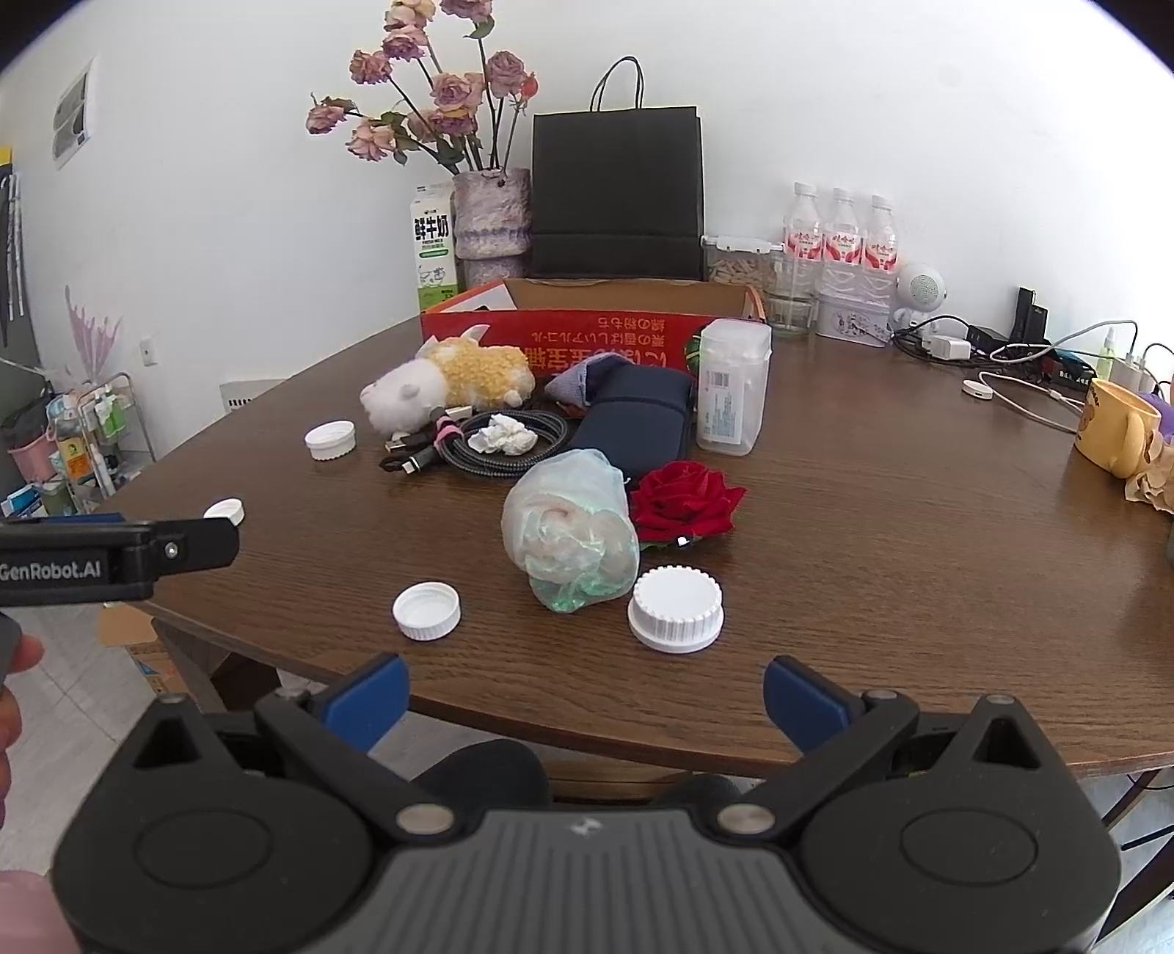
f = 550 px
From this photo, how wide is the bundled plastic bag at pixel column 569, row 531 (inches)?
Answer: about 2.1in
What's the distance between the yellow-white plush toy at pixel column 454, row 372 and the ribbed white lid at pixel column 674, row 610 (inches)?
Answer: about 11.2in
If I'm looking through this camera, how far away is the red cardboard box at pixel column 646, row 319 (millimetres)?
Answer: about 449mm
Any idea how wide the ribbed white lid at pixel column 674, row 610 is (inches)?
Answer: about 1.5in
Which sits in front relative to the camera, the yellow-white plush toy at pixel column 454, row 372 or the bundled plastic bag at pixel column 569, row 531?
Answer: the bundled plastic bag
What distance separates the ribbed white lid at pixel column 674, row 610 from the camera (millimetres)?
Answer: about 218mm
